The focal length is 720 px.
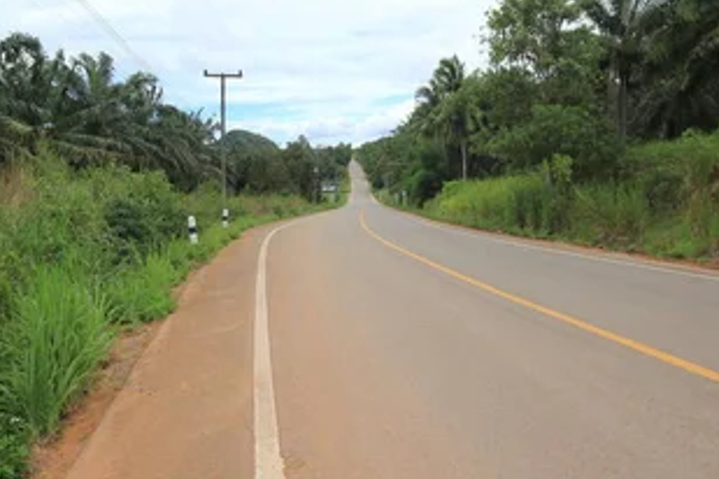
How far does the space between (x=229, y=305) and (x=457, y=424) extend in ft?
19.9

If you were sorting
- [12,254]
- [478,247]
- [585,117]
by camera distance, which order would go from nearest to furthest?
[12,254]
[478,247]
[585,117]

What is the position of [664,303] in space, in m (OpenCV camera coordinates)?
(3.76, 0.78, 8.87)

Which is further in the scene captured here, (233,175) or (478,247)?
(233,175)

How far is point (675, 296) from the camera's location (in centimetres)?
942

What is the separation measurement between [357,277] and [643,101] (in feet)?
103

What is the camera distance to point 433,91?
5972 centimetres

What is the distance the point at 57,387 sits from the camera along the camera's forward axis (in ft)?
18.1

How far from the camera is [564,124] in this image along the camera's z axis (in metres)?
22.0

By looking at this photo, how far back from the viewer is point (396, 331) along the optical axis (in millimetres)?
7918

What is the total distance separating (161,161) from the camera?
145 feet

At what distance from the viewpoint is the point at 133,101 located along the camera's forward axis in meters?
43.4

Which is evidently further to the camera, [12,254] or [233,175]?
[233,175]

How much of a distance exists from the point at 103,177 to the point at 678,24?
25161mm

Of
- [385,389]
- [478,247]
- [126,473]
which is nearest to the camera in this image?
[126,473]

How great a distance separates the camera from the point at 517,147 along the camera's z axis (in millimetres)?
23210

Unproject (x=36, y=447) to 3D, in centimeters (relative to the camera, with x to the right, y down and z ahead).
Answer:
(-212, 136, 481)

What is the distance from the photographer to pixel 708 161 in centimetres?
1690

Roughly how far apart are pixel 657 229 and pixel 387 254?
6.71m

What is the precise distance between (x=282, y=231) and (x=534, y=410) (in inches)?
1050

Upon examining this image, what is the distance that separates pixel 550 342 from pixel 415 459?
3038 mm

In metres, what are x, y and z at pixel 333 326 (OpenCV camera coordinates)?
(-0.29, 1.00, 8.38)

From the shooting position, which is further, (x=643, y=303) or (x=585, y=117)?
(x=585, y=117)
